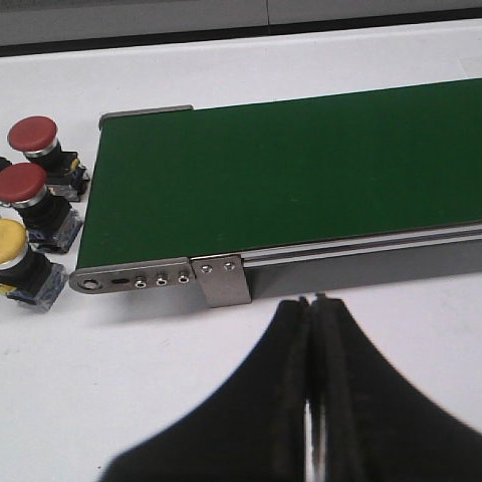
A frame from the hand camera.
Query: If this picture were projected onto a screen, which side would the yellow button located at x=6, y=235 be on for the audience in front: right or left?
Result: left
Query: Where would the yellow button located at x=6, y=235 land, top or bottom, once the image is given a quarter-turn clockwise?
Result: top
